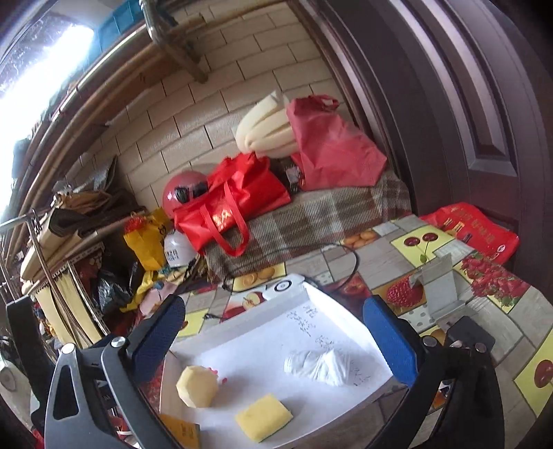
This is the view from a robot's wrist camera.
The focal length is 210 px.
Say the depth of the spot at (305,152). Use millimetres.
It's about 599 mm away.
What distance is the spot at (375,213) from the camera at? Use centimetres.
Its depth is about 59.5 cm.
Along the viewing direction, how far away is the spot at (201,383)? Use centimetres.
22.9 cm, roughly.
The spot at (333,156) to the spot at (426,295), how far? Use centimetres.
It's about 46.9 cm.
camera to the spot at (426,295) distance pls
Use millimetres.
237 mm, roughly.
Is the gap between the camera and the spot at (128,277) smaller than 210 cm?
Yes
